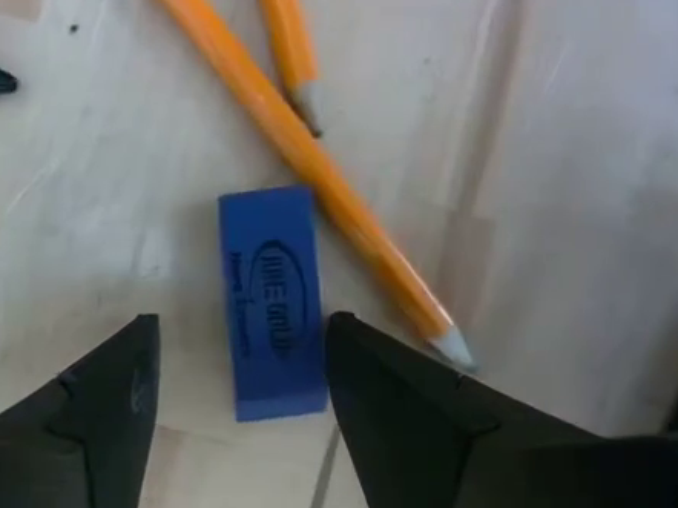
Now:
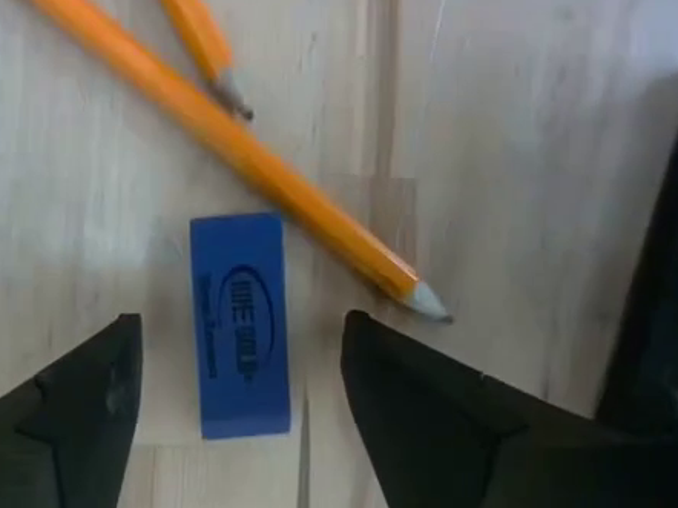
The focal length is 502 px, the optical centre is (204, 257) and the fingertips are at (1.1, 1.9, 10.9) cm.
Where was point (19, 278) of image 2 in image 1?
[83, 230]
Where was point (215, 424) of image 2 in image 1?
[249, 404]
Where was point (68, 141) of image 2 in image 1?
[160, 111]
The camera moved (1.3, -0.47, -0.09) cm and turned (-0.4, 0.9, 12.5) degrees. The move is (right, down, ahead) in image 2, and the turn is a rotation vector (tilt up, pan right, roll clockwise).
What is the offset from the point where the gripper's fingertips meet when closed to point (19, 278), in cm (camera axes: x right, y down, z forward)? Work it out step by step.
Match in image 1: (83, 230)
Lens distortion: small
With the camera's turn undone = (83, 230) rotated by (0.4, -0.9, -12.5) degrees = (71, 254)
Parallax in x = 71 - 19 = 52 px
Pixels from centre = 71 - 204 = -133 px
Depth = (focal length * move right - pixels from centre * move ahead) / parallax = (502 * 1.3 - (-133) * (-0.09)) / 52 = (652.6 - 11.97) / 52 = 640.63 / 52 = 12.3 cm
Right of the camera = (x - centre x) * depth / focal length = (19 - 204) * 12.3 / 502 = -4.5 cm
Down from the camera = (y - centre y) * depth / focal length = (278 - 257) * 12.3 / 502 = 0.5 cm
From the fingertips = (right, down, depth) - fingertips = (-4.5, 0.5, 12.3) - (1.1, 1.9, 10.9) = (-5.6, -1.4, 1.4) cm
Between the fingers? no
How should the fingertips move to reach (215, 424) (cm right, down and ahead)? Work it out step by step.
Match in image 1: (249, 404)
Lens distortion: small
With the camera's turn undone = (249, 404) rotated by (0.4, -0.9, -12.5) degrees = (271, 388)
Parallax in x = 271 - 215 = 56 px
Pixels from centre = 271 - 204 = 67 px
Depth = (focal length * move right - pixels from centre * move ahead) / parallax = (502 * 1.3 - 67 * (-0.09)) / 56 = (652.6 - (-6.03)) / 56 = 658.63 / 56 = 11.8 cm
Right of the camera = (x - centre x) * depth / focal length = (215 - 204) * 11.8 / 502 = 0.3 cm
Down from the camera = (y - centre y) * depth / focal length = (424 - 257) * 11.8 / 502 = 3.9 cm
From the fingertips = (right, down, depth) - fingertips = (0.3, 3.9, 11.8) - (1.1, 1.9, 10.9) = (-0.8, 2.0, 0.9) cm
Between the fingers? no
